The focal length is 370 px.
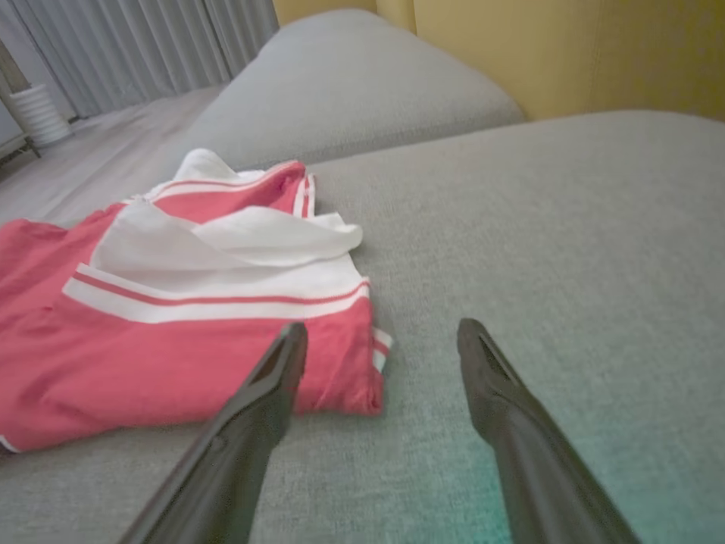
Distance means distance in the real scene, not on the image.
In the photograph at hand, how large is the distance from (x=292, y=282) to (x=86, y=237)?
0.19 metres

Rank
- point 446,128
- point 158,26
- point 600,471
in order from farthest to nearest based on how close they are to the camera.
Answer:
point 158,26 > point 446,128 > point 600,471

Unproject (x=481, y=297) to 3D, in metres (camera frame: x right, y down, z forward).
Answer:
(0.052, 0.011, 0.161)

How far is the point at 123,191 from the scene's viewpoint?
1.58 m

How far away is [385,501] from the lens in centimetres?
10.6

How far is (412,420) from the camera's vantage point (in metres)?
0.12

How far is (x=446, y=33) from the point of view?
922 millimetres

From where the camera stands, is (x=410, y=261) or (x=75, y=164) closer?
(x=410, y=261)

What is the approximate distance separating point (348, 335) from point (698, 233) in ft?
0.58

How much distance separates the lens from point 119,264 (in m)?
0.18

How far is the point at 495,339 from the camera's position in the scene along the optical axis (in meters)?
0.14

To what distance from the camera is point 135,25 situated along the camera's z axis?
3032mm

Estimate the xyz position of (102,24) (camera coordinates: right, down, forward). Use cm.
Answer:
(-200.7, -191.2, 301.3)

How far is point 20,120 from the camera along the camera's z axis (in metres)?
2.39

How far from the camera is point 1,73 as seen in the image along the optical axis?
251.7cm

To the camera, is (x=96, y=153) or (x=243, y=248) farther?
(x=96, y=153)

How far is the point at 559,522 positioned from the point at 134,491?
0.13 meters

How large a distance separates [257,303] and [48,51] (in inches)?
165.48

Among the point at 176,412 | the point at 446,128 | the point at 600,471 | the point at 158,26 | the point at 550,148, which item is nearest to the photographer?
the point at 600,471

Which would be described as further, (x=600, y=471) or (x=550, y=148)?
(x=550, y=148)

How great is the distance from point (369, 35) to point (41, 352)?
1.14 m

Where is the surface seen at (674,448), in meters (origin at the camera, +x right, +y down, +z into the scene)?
(0.093, 0.053, 0.101)

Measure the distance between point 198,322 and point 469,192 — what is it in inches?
6.78
